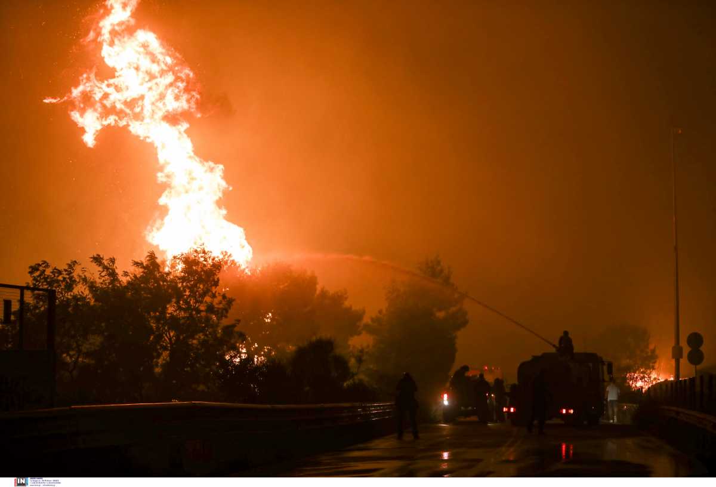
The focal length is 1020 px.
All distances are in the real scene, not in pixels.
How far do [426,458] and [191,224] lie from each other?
178 feet

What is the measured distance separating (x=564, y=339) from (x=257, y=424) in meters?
21.8

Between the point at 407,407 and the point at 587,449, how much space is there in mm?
7530

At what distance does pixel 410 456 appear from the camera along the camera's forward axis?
2062 cm

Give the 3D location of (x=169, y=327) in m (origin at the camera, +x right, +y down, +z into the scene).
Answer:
(-12.85, 5.72, 69.56)

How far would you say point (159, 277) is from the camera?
233ft

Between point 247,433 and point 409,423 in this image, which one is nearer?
point 247,433

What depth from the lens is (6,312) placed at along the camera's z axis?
22844mm

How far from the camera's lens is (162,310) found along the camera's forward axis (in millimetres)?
70062

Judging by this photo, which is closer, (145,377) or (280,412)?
(280,412)

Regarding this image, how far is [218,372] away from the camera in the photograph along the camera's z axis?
4147 cm

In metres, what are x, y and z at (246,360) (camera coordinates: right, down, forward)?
(-4.13, 4.30, 37.59)

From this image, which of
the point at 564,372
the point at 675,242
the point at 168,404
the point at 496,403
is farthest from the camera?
the point at 675,242

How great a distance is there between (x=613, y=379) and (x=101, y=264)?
4182 cm

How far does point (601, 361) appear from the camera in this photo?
40.2m

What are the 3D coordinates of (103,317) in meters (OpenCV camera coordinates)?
(-17.10, 4.99, 68.50)

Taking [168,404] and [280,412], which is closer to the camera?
[168,404]

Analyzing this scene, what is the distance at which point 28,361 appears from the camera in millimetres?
23531

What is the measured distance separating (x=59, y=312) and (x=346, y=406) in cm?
4546

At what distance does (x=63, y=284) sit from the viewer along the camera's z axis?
2694 inches

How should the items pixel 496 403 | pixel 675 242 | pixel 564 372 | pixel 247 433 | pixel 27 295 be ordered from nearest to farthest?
pixel 247 433 < pixel 564 372 < pixel 496 403 < pixel 675 242 < pixel 27 295

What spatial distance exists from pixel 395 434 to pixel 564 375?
8473 millimetres

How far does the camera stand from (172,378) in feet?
221
